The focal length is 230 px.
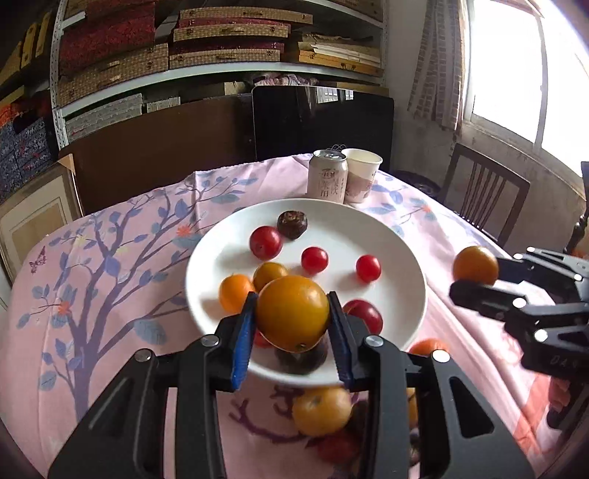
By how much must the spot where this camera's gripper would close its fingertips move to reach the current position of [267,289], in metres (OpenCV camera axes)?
(-0.011, -0.013, -0.027)

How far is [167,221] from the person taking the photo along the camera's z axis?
0.332m

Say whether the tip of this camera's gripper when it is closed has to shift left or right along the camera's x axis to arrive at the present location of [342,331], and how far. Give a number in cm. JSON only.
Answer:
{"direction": "right", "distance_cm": 2.1}

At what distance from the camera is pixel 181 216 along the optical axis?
0.340m

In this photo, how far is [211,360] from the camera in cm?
7.1

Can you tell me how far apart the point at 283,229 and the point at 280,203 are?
47mm

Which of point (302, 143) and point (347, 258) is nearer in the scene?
point (347, 258)

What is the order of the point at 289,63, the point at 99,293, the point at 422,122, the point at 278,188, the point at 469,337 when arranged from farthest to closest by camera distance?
the point at 422,122 > the point at 289,63 > the point at 278,188 > the point at 99,293 > the point at 469,337

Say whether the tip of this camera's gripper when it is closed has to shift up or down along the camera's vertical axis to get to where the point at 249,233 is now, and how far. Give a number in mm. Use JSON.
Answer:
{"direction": "up", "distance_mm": 47}

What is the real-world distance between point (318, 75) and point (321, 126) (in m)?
0.409

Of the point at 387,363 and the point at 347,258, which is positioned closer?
the point at 387,363

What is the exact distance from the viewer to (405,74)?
104.1 cm

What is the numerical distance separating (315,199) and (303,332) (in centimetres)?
26.0

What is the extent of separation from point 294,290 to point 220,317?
124mm

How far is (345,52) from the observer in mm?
921

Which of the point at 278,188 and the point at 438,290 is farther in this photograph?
the point at 278,188

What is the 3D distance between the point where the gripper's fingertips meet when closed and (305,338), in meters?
0.037

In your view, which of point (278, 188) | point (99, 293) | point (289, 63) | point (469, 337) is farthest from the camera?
point (289, 63)

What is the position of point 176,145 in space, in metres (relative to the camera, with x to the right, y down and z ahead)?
(-0.498, -0.424, 0.832)

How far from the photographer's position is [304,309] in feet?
0.313

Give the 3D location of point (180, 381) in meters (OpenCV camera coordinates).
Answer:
(-0.035, 0.044, 0.056)

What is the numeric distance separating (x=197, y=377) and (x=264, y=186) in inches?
15.64

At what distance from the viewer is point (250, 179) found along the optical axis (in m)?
0.444

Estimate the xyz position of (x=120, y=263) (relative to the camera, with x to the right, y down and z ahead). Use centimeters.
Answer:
(-24.4, 3.0, 25.6)

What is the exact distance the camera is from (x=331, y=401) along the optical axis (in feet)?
0.404

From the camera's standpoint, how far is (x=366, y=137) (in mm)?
1224

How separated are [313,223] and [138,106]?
0.975 m
